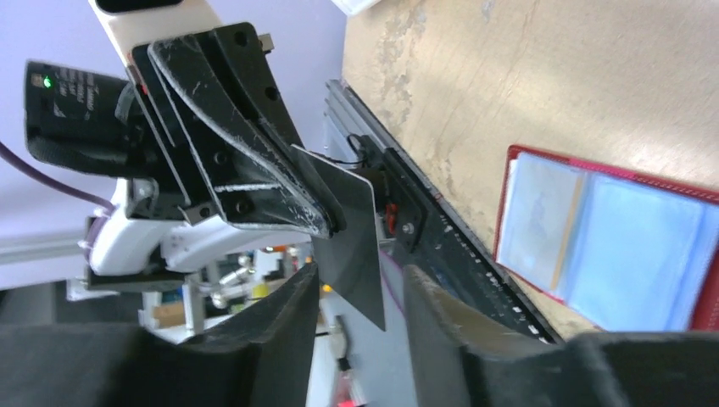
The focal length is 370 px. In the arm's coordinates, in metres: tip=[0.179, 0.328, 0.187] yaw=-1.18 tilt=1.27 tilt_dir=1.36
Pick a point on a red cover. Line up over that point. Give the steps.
Red cover: at (677, 188)
Going straight down, the gripper lands at: (635, 231)
Error right in the image: about 0.013 m
Error up in the image: about 0.026 m
Image right, in the arm's axes = (cos(yaw), sin(yaw)) = (cos(-1.18), sin(-1.18)) = (0.381, -0.925)
Image up, in the arm's axes = (-sin(yaw), cos(yaw)) = (0.925, 0.381)
Move = error right * image right + error up * image up = 0.013 * (0.381, -0.925) + 0.026 * (0.925, 0.381) = (0.029, -0.002) m
Target = tip + move = (0.179, 0.328) + (0.029, -0.002) = (0.208, 0.326) m
Distance to move = sqrt(0.029^2 + (-0.002)^2) = 0.029 m
Already lined up (within 0.02 m)? 0.029 >= 0.02, so no
